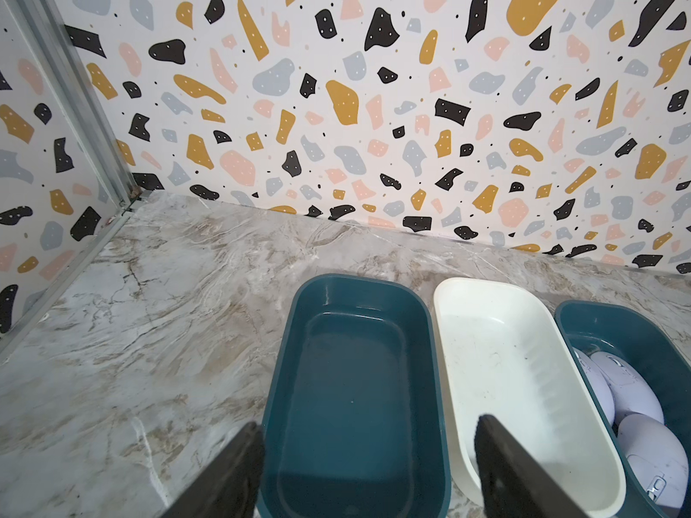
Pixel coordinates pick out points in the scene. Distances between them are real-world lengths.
the spot at [516, 404] distance from the spot at [561, 113] = 38.3 cm
the spot at [516, 404] distance from viewpoint = 33.9 cm
front-most of the spot at [563, 280], the spot at [499, 459] = the spot at [499, 459]
camera range gap the spot at [561, 113] over the spot at [288, 420] = 10.1 cm
which nearer the spot at [247, 465] or the spot at [478, 238] = the spot at [247, 465]
